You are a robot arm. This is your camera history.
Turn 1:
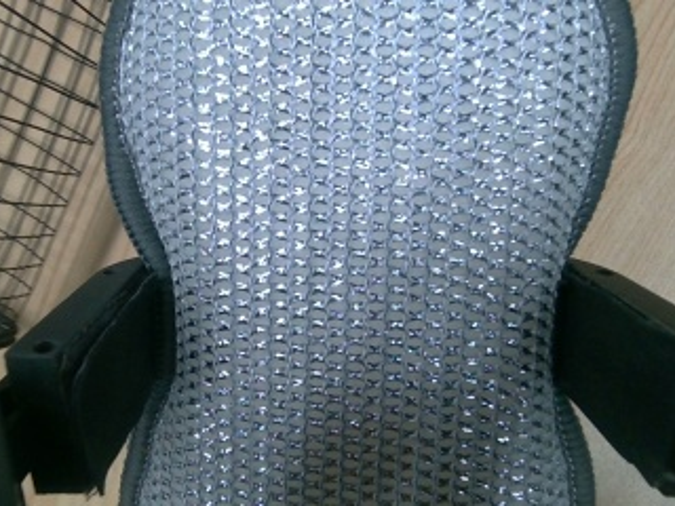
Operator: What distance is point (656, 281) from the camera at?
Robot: The camera is 16.4 cm from point (656, 281).
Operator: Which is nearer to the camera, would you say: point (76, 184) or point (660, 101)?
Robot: The closer one is point (660, 101).
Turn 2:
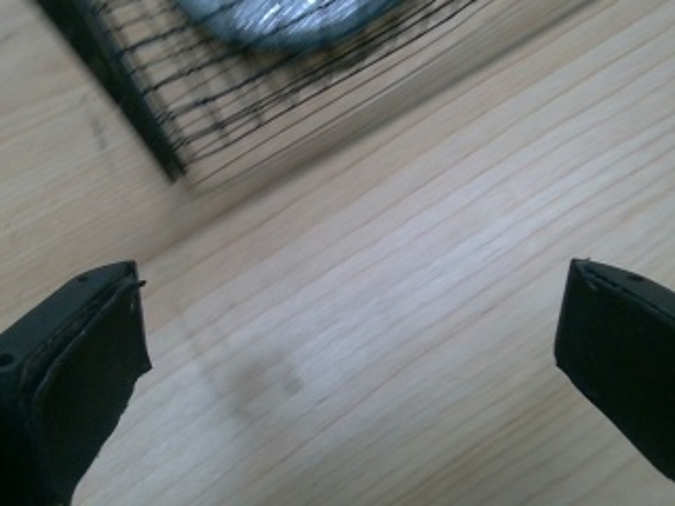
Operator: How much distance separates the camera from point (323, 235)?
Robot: Approximately 16.2 cm.
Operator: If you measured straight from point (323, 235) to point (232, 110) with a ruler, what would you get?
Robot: 6.7 cm or so.
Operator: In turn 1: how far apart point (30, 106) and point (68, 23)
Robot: It's about 3.7 cm.
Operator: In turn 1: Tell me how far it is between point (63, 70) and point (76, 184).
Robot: That's roughly 4.6 cm.
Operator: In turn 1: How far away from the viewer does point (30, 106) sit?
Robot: About 17.7 cm from the camera.
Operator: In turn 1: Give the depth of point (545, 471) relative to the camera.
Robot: Roughly 8.7 cm.
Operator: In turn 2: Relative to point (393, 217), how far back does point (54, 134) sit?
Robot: Just about 2.5 cm.
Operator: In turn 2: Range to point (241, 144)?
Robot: About 17.5 cm.
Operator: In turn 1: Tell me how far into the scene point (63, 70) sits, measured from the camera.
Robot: 17.6 cm from the camera.
